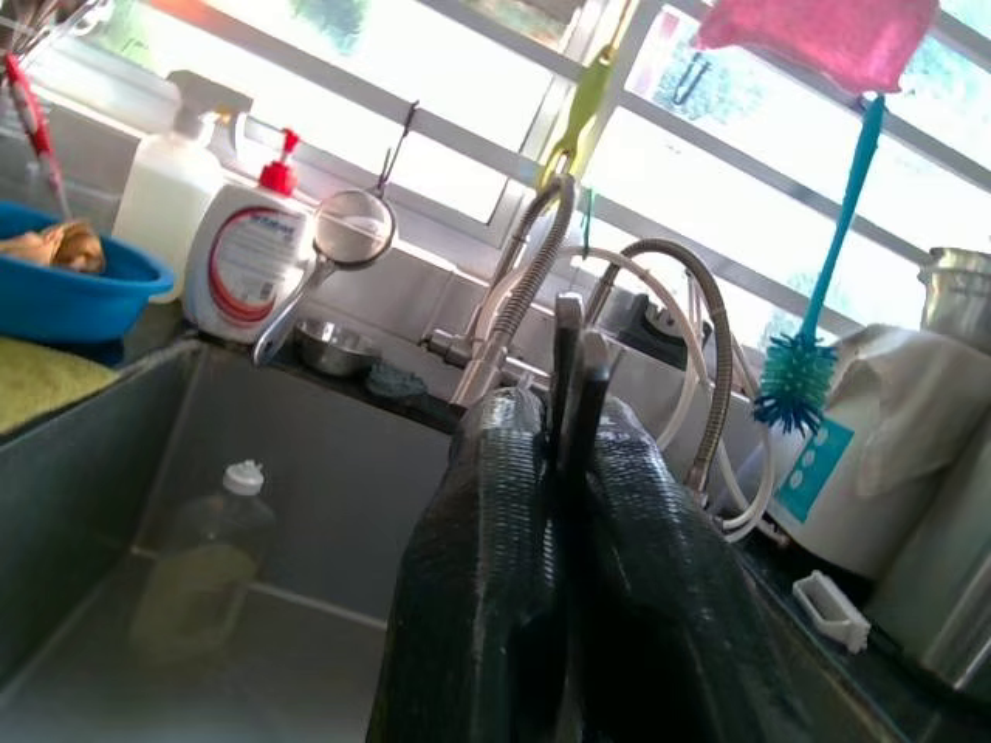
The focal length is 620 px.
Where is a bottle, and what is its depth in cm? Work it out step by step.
Pixel: (211, 556)
Opposite edges: (167, 661), (249, 462)
Size in pixels = sqrt((249 - 167)^2 + (661 - 462)^2) = 215 px
Physical size: about 17.0 cm
Depth = focal length * physical size / size in pixels = 620 * 17.0 / 215 = 49.0 cm
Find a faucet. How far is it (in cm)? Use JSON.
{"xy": [480, 355], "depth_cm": 38.7}
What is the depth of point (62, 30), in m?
0.502
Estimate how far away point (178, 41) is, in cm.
57.7
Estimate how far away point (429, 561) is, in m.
0.061
